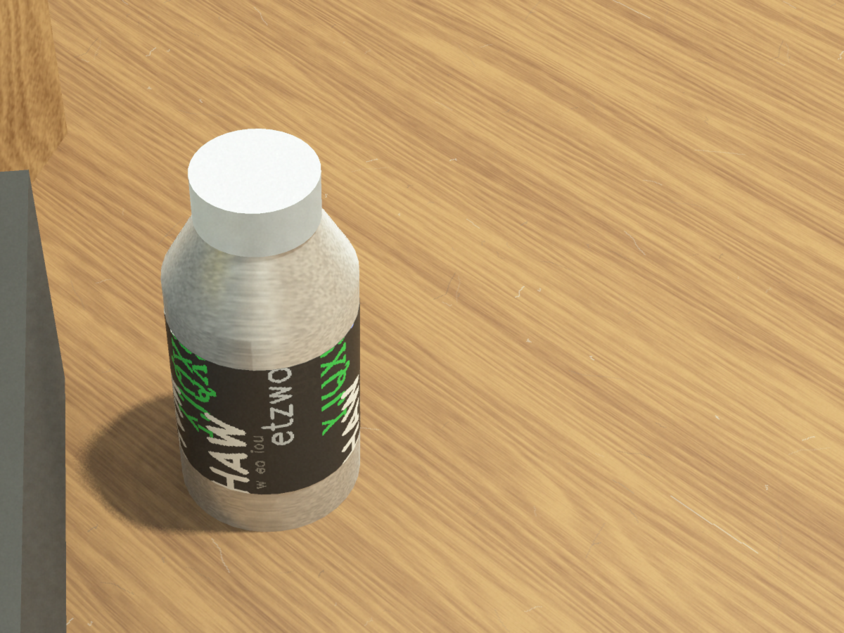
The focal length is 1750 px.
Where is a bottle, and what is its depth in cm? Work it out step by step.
Pixel: (263, 336)
Opposite edges: (166, 332), (360, 328)
Apparent size = √((360 - 166)² + (332 - 328)²) = 194 px
Physical size ≈ 4.6 cm
Distance = focal length × physical size / apparent size = 1750 × 4.6 / 194 = 41.5 cm
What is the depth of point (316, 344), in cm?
40.8
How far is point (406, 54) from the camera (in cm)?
59.8
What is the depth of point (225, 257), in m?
0.396
